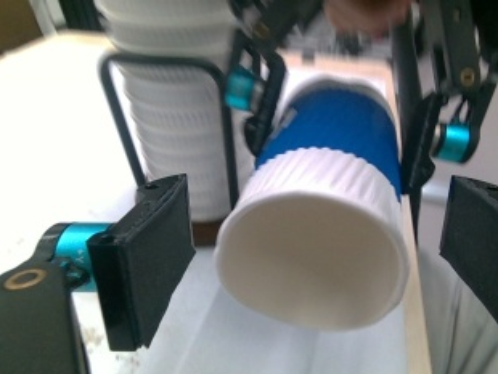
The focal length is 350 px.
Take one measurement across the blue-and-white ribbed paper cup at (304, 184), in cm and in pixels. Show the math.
Physical span ≈ 9.6 cm
Opposite edges: (296, 95), (318, 328)
Span in pixels = √((318 − 296)² + (328 − 95)²) = 234 px
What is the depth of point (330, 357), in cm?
19.1
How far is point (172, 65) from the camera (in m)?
0.169
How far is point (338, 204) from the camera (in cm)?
9.7
